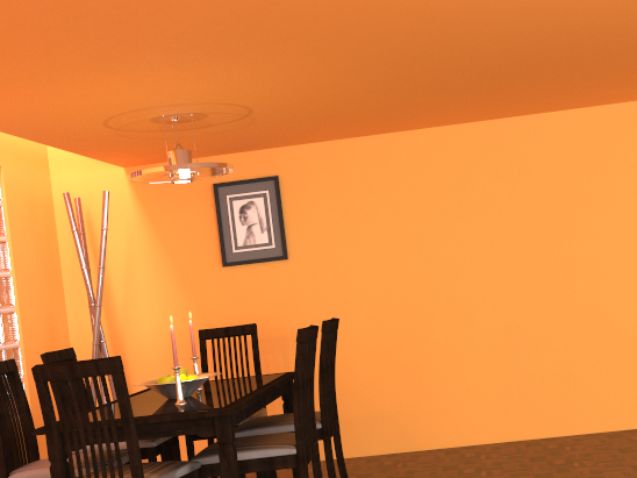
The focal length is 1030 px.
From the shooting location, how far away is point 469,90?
4504 mm

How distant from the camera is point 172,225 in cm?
572

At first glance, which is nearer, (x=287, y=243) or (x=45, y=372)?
(x=45, y=372)

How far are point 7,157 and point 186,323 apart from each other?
1.27m

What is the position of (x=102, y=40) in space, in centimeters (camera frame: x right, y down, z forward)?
(-62, -57, 305)

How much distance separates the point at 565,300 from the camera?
5381mm

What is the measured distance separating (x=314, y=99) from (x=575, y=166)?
1749 mm

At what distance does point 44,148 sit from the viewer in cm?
581

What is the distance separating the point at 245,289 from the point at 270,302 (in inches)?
6.1

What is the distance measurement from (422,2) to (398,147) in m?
2.55

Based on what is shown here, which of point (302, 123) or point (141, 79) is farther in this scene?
point (302, 123)

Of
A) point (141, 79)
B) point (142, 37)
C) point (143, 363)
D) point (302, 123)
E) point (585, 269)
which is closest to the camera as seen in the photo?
point (142, 37)

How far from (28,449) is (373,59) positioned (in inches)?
76.1

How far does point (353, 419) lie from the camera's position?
5.53 meters

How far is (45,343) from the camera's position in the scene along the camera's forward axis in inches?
215

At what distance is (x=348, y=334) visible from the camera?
555 cm

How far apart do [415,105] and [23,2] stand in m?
2.43

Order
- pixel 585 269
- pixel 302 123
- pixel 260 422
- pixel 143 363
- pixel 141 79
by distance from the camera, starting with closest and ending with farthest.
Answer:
pixel 141 79, pixel 260 422, pixel 302 123, pixel 585 269, pixel 143 363

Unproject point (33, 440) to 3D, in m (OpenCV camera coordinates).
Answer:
(-1.08, 0.76, 3.94)

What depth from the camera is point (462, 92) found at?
4544mm

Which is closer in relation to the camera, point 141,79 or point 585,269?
point 141,79

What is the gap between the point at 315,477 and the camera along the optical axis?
3784 millimetres

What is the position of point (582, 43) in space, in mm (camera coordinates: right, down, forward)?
(975, -720, 3788)
